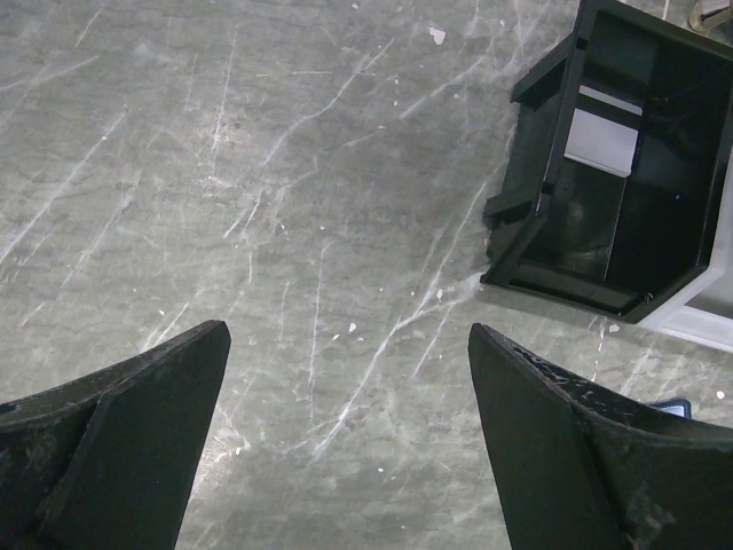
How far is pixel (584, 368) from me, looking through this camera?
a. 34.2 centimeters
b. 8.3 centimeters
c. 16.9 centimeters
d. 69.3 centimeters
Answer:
a.
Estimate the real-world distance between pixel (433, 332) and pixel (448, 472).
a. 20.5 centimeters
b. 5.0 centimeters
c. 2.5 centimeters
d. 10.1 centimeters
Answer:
d.
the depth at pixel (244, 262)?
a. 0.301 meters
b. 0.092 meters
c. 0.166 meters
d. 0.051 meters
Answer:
a.
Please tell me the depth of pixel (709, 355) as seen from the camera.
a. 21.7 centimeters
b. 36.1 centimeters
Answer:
b.
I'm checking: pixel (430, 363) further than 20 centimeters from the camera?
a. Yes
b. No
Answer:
a.
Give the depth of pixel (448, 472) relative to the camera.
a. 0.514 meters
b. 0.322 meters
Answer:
b.
